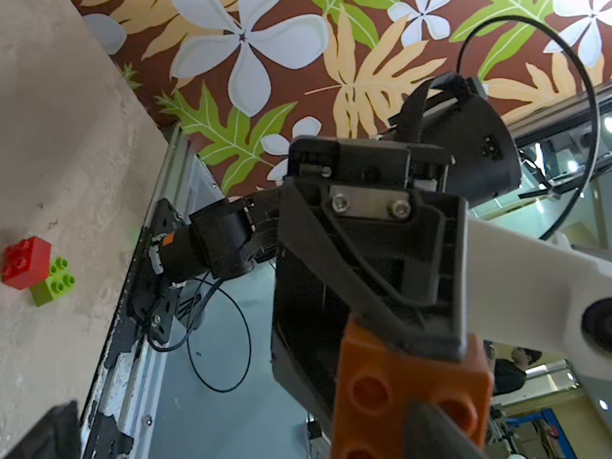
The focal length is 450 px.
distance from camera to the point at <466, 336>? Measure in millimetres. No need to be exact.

110mm

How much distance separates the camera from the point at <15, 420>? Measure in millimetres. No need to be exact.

337mm

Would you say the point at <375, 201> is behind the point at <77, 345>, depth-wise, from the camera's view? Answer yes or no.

no

